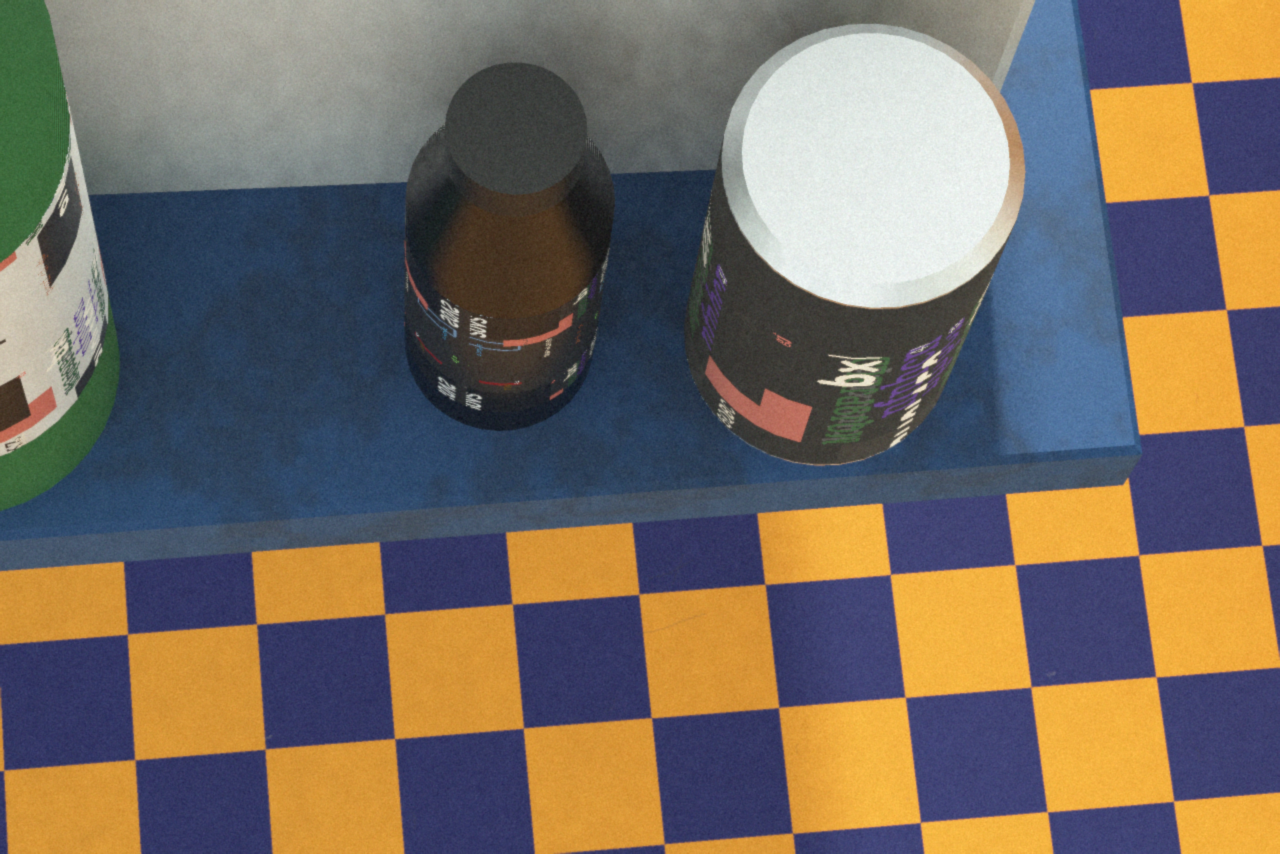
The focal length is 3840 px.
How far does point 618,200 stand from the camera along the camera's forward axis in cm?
95.0

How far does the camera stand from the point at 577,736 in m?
1.683

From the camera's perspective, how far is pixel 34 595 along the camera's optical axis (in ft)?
5.538

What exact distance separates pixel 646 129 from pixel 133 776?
804 millimetres

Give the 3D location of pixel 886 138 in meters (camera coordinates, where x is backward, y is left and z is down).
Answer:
(-0.827, -0.053, -0.062)

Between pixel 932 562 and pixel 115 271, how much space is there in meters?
0.829

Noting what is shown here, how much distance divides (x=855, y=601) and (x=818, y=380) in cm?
84.8

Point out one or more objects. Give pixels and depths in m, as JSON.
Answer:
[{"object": "bottle", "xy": [506, 250], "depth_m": 0.827}]

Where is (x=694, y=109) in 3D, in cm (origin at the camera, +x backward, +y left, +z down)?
(-91.6, -1.3, -7.6)

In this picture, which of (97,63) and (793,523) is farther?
(793,523)

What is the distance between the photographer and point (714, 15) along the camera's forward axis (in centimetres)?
86.3

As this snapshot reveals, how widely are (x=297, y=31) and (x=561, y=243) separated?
0.081 meters

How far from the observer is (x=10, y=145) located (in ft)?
2.432

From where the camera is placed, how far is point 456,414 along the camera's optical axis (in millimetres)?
925

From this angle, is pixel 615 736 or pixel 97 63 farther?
pixel 615 736

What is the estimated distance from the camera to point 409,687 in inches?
66.36

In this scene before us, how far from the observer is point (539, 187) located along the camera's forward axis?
2.634 feet

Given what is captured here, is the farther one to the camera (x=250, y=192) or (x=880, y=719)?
(x=880, y=719)
